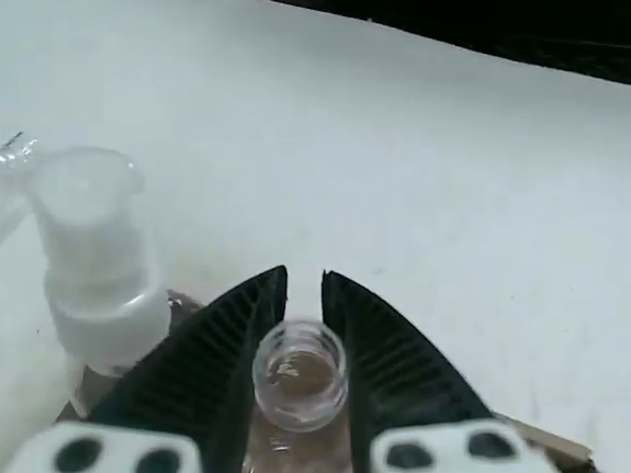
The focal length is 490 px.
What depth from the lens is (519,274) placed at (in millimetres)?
245

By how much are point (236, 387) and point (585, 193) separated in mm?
248

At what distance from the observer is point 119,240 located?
0.297ft

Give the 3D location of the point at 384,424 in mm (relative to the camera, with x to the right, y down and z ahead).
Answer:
(12, 32, 86)

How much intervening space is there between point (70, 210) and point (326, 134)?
0.24 m

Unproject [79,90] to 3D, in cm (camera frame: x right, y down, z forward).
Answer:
(-16.3, -10.1, 34.6)

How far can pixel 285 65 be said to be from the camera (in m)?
0.35

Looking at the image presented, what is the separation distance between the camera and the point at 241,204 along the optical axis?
27.9 cm

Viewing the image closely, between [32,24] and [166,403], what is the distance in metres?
0.42

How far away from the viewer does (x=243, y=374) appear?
0.10 metres

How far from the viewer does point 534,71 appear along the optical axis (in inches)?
13.43

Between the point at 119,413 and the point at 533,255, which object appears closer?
the point at 119,413

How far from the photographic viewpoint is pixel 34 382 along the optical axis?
0.22 meters

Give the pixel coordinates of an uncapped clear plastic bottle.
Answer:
[300,381]

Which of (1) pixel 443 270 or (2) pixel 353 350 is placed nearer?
(2) pixel 353 350

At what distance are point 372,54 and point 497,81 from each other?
90mm

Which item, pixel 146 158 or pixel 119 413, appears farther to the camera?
pixel 146 158

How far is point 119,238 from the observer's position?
0.09m
